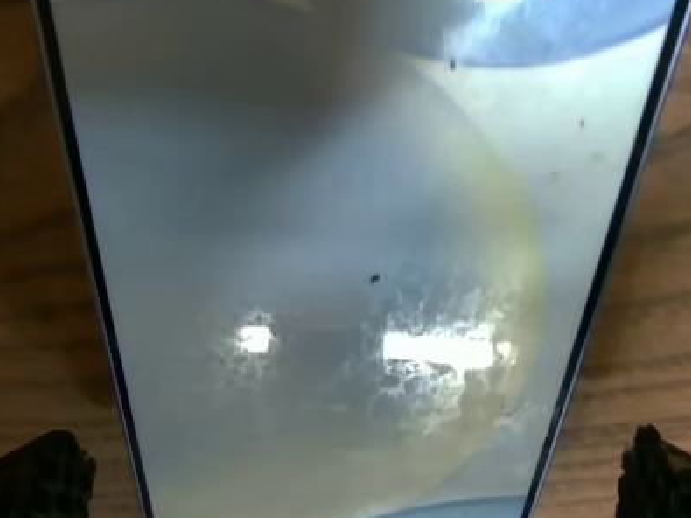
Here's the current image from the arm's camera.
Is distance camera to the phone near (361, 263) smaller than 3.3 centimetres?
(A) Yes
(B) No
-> B
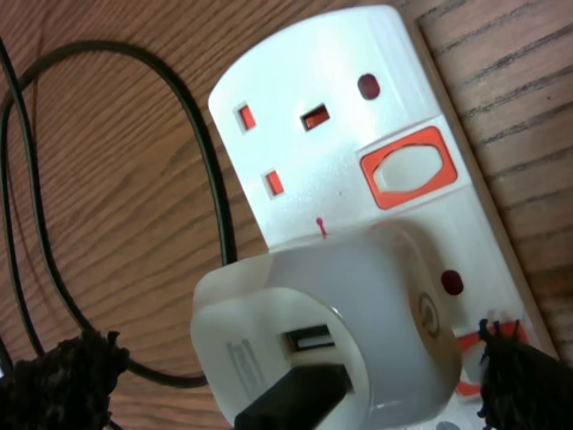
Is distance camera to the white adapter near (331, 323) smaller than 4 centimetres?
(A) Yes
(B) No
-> B
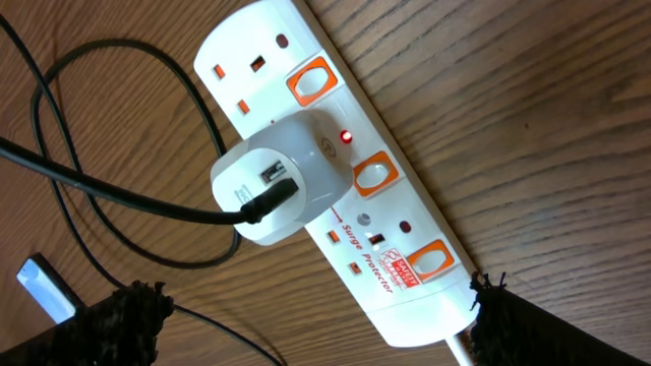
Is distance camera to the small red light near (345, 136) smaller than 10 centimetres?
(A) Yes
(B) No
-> B
